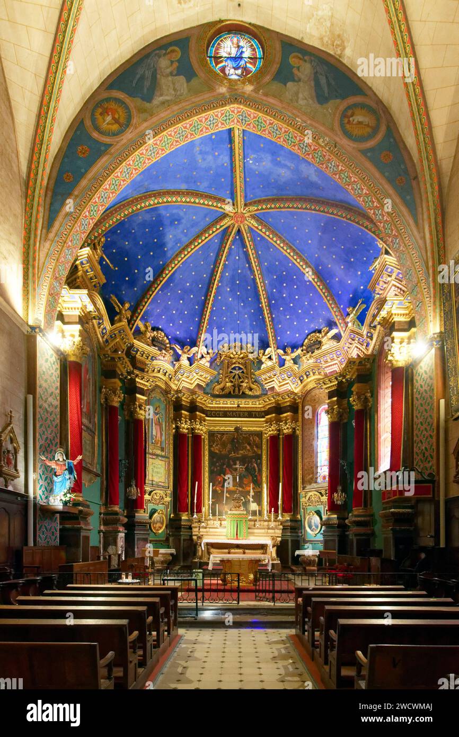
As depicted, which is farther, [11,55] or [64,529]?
[64,529]

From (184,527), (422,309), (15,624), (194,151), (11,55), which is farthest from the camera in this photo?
(184,527)

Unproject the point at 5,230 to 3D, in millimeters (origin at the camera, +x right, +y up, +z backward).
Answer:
(-4231, 2602, -12766)

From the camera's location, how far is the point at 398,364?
16.3 metres

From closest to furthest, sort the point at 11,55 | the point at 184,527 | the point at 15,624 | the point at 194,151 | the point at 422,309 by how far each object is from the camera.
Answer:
1. the point at 15,624
2. the point at 11,55
3. the point at 422,309
4. the point at 194,151
5. the point at 184,527

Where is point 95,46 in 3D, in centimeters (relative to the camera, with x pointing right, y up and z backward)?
(-269, 646, -1362)

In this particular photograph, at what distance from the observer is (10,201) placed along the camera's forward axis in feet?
43.0

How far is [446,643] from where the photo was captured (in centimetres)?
559

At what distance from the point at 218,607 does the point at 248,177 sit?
1155 cm

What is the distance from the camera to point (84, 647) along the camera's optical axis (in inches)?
187

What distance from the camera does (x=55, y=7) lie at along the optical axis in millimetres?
12391

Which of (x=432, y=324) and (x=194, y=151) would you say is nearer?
(x=432, y=324)

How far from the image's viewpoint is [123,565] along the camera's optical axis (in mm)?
17281

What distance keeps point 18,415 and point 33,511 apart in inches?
73.1

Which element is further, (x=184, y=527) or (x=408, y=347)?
(x=184, y=527)

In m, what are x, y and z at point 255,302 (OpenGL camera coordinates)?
(0.90, 2.32, -23.83)

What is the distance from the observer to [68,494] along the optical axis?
45.8 feet

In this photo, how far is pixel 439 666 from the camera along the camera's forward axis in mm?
4727

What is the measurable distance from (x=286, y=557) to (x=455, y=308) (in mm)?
11966

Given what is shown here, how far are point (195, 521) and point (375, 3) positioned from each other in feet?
52.9

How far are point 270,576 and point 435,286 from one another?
29.6 ft

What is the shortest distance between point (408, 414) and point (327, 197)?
21.0 ft

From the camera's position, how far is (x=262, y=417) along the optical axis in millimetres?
24438
